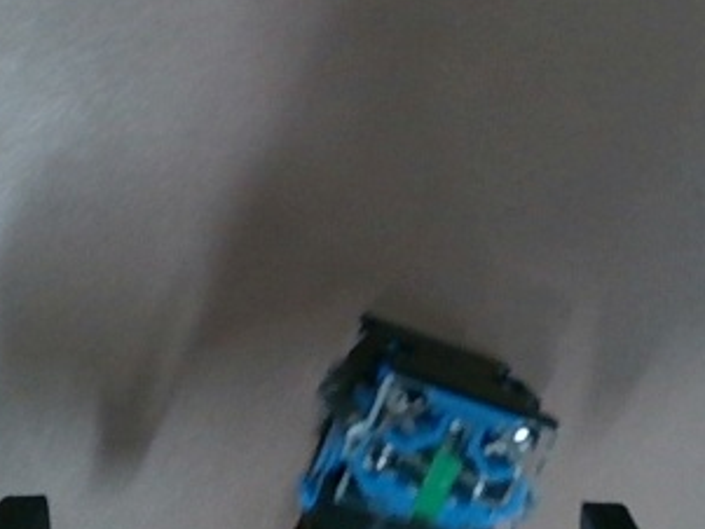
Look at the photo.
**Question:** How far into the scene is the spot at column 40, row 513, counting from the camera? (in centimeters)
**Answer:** 15.0 cm

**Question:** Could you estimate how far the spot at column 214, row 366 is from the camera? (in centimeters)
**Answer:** 17.5 cm

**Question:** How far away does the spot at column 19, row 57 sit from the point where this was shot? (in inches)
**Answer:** 6.0 in

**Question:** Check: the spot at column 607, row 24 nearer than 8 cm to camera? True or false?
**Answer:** False

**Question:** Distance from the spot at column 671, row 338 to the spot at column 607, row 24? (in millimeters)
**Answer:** 66 mm

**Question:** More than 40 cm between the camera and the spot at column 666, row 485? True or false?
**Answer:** False

